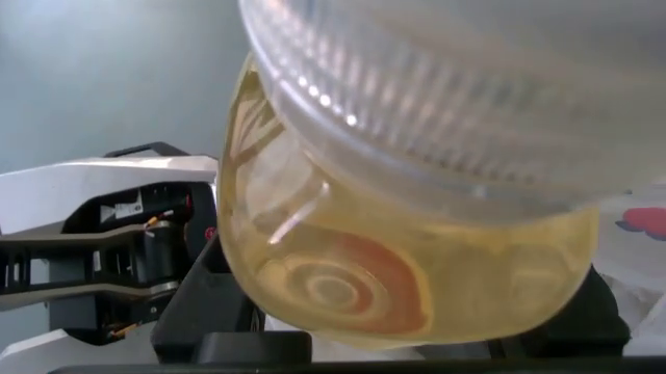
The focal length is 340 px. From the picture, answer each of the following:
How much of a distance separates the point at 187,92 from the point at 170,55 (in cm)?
17.1

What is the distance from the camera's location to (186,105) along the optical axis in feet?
3.559

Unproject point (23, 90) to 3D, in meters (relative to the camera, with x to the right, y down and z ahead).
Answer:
(-0.943, -0.290, 1.028)

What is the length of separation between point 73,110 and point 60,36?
0.310 metres

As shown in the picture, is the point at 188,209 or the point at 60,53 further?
the point at 60,53

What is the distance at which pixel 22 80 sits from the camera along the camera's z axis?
1.040 metres

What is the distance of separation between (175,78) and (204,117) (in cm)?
18.6

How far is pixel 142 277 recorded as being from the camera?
687mm

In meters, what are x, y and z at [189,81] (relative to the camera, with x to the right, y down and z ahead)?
(-0.472, -0.346, 1.121)

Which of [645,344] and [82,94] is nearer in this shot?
[645,344]

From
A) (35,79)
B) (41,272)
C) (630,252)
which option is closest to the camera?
(630,252)

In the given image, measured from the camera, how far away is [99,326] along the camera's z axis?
69.0 cm

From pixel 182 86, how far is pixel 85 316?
0.725 metres

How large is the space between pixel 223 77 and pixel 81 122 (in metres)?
0.442

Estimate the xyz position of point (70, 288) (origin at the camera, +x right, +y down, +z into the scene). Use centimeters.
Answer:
(-45.9, 17.9, 58.9)

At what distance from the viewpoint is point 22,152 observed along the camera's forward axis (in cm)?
95.3

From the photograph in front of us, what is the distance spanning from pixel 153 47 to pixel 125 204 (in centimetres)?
69.1

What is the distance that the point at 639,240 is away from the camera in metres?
0.222

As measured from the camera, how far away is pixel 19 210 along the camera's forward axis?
0.682 meters

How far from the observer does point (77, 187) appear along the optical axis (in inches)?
28.12

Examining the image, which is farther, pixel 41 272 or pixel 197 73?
pixel 197 73

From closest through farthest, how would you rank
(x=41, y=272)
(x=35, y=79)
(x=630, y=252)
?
1. (x=630, y=252)
2. (x=41, y=272)
3. (x=35, y=79)

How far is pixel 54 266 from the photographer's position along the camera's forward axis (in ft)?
2.095
